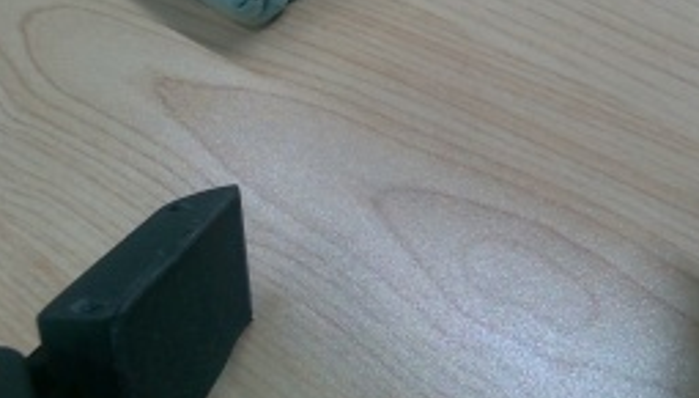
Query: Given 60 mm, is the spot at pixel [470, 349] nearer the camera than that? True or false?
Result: false
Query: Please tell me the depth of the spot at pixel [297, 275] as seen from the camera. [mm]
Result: approximately 108 mm
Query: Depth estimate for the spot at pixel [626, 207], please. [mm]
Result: approximately 107 mm
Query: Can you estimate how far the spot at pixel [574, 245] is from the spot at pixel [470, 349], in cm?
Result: approximately 3 cm
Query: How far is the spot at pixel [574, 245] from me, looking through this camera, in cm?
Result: approximately 10 cm
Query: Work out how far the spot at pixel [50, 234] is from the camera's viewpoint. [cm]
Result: approximately 12 cm
